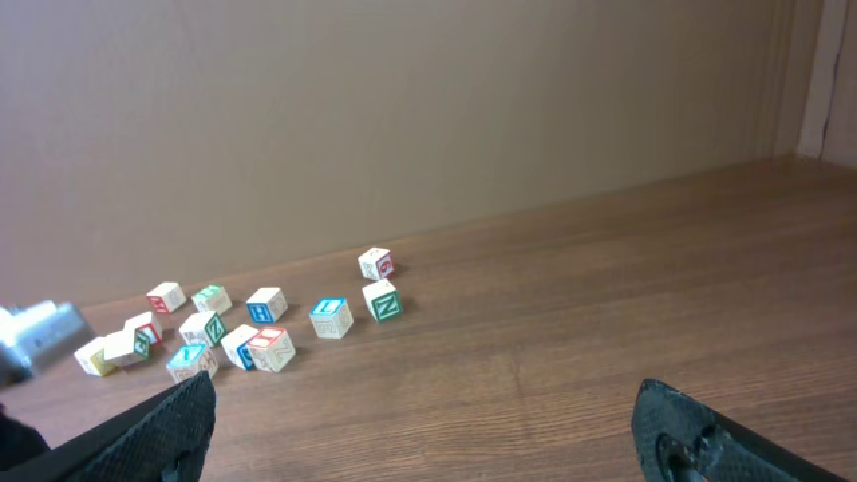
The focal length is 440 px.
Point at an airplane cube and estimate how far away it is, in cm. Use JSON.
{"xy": [265, 303], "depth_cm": 48.8}
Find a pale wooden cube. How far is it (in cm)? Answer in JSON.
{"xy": [272, 348], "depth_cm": 41.1}
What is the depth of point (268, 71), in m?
0.549
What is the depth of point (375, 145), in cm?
59.4
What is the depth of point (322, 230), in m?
0.643
